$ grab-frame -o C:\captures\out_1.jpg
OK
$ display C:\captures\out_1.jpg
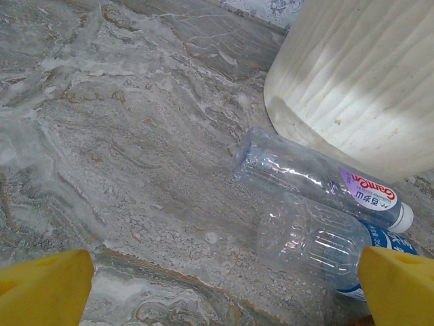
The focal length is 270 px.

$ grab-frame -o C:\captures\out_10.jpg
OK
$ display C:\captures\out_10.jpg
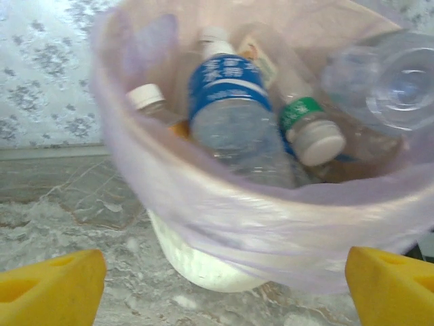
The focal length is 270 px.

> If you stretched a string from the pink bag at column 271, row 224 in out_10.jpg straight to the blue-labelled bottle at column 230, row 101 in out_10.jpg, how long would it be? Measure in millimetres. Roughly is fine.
88
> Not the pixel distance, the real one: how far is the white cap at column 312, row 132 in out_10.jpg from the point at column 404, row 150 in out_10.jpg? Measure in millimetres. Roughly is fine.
75
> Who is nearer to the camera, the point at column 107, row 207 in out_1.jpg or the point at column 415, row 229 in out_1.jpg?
point at column 107, row 207 in out_1.jpg
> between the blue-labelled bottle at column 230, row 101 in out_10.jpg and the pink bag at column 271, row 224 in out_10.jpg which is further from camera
blue-labelled bottle
